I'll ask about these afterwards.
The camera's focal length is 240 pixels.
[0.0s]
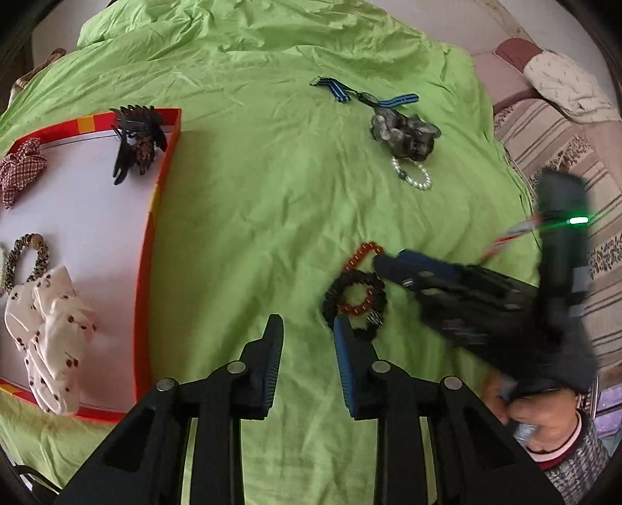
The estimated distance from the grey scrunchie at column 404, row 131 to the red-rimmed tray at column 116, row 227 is 324 mm.
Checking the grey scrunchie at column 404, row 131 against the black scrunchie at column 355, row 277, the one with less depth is the black scrunchie.
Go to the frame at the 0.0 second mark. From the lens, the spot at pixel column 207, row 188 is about 180 mm away.
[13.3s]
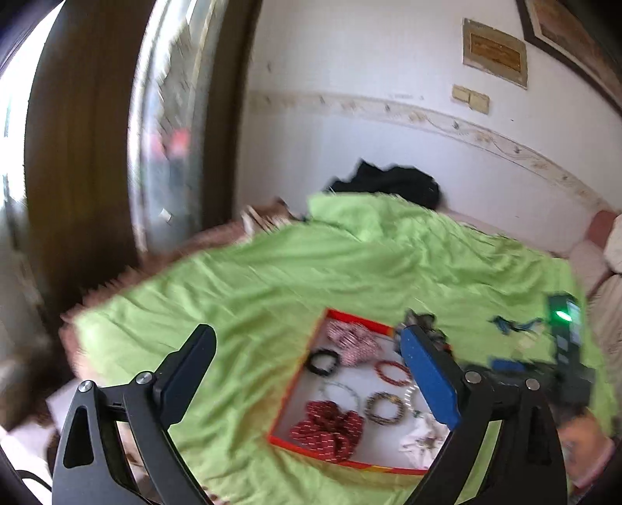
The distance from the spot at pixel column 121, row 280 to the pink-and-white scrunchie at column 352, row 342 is 524 mm.
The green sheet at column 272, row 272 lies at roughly 555 mm from the camera.
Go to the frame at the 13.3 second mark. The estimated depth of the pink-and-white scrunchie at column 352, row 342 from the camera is 362 mm.
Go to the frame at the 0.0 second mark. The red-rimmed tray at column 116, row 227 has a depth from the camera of 134 mm.
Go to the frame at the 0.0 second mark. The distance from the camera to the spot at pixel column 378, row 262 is 173 mm.
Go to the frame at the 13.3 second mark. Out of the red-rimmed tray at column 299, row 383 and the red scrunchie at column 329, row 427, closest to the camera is the red scrunchie.
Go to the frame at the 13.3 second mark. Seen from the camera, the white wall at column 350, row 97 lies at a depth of 861 mm.
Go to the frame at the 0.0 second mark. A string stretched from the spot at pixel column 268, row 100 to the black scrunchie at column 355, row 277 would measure 254 mm.
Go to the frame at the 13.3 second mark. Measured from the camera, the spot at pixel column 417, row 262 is 664 mm away.
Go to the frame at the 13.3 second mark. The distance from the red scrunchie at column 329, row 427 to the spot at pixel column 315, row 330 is 174 mm.
